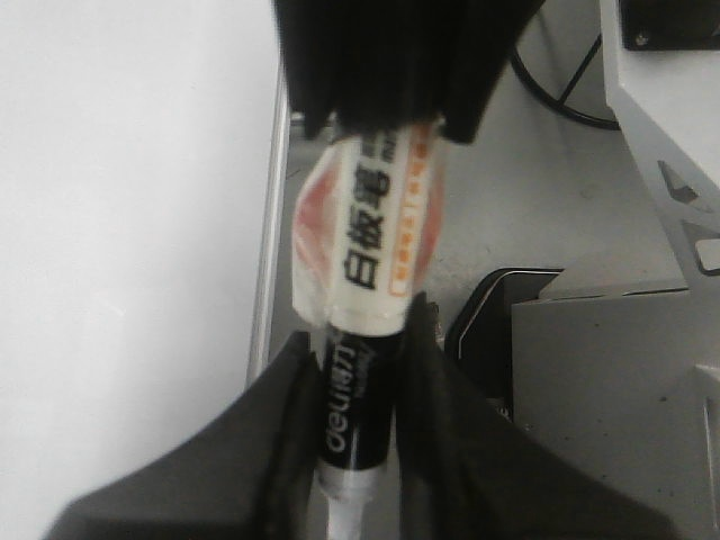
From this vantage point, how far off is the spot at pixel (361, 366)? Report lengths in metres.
0.105
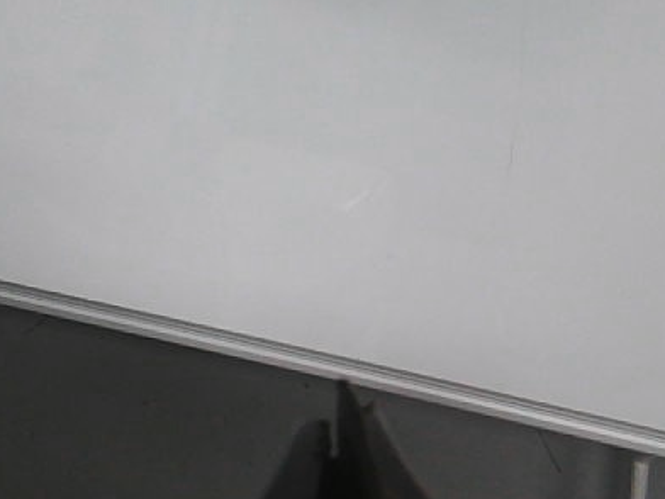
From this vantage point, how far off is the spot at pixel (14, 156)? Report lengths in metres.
0.454
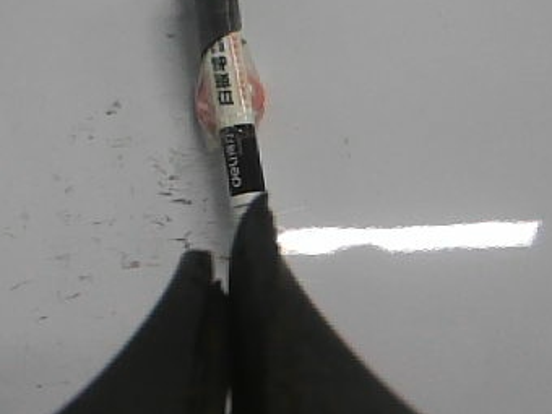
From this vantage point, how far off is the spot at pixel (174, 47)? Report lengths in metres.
0.344
